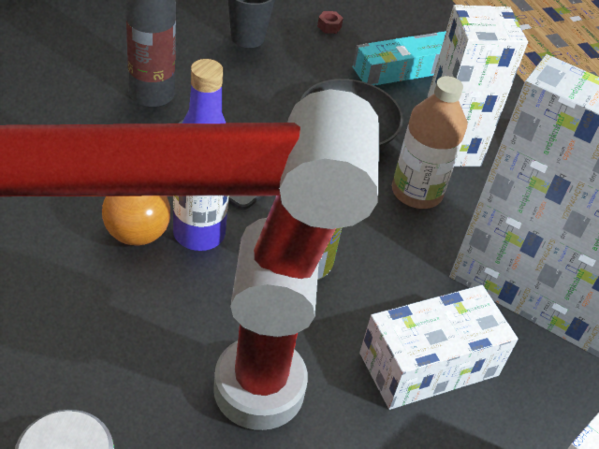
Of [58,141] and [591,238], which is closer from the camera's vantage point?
[58,141]

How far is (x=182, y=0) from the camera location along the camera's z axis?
129.4cm

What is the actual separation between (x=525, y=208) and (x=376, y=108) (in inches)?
13.36

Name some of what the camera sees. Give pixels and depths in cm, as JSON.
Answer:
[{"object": "box", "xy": [482, 69], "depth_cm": 99.9}]

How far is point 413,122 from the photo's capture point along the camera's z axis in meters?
0.983

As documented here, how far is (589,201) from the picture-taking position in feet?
2.679

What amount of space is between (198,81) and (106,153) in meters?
0.230

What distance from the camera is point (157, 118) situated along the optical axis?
3.638 feet

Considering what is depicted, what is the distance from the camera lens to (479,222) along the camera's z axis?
0.908m

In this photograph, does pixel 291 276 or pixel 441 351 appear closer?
pixel 291 276

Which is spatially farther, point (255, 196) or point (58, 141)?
point (255, 196)

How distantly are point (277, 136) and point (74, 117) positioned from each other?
1.855 feet

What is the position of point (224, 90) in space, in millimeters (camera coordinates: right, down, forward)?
(-102, -181, 1163)

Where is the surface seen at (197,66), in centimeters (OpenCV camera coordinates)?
(-9.7, -15.0, 81.8)

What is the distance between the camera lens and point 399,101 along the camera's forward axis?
3.906ft

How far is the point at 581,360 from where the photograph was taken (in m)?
0.926

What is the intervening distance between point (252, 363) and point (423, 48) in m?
0.617

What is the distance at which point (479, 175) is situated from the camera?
1107mm
